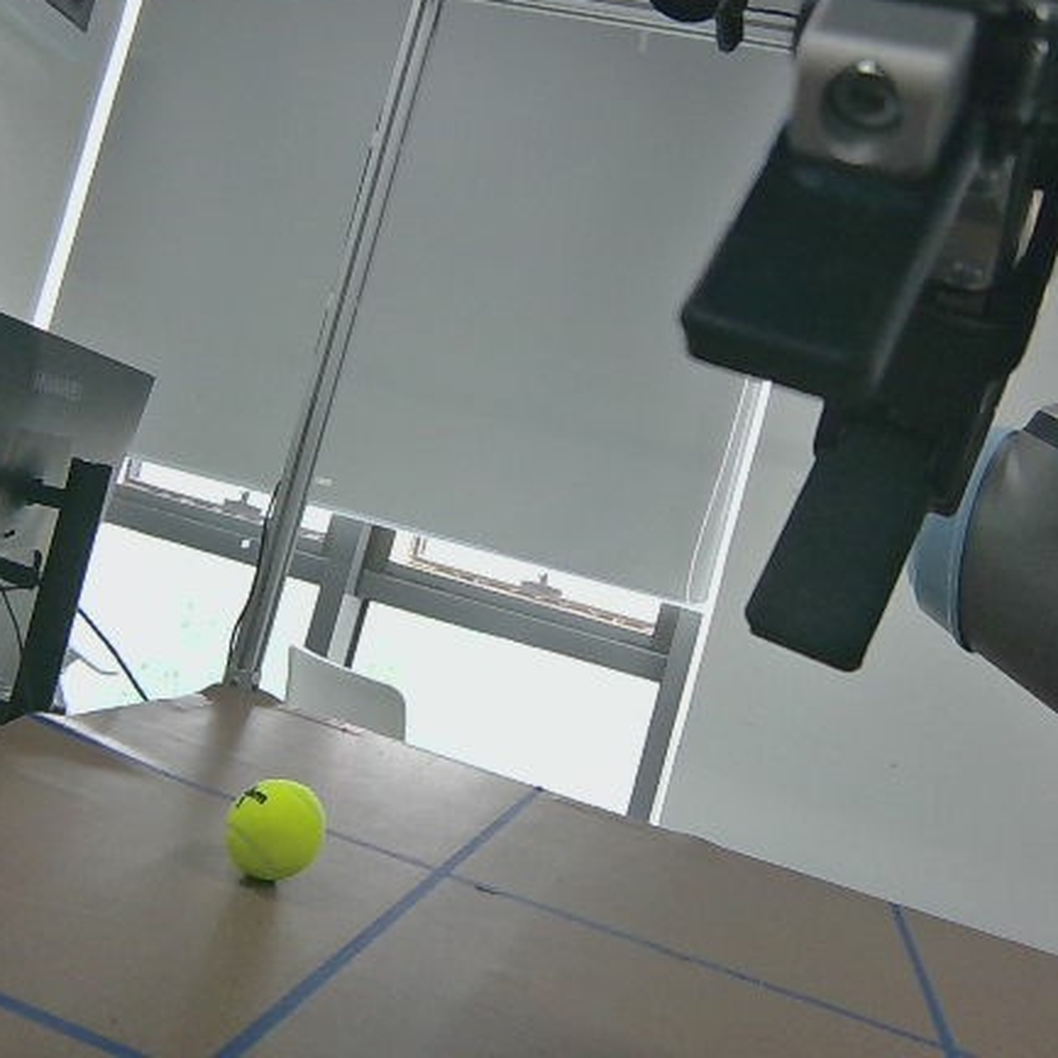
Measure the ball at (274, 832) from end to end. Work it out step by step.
Real span ≈ 6.4 cm
Edge pixels: (274, 780), (274, 878)
Span in the image = 878 − 780 = 98 px
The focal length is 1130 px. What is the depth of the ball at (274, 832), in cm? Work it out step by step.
Depth = focal length × real span ÷ span in the image = 1130 × 6.4 ÷ 98 = 73.8 cm
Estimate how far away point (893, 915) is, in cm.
116.5
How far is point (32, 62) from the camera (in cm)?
255.7
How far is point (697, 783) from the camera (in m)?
2.341
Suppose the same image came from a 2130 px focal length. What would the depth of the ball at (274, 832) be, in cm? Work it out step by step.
Depth = focal length × real span ÷ span in the image = 2130 × 6.4 ÷ 98 = 139.1 cm
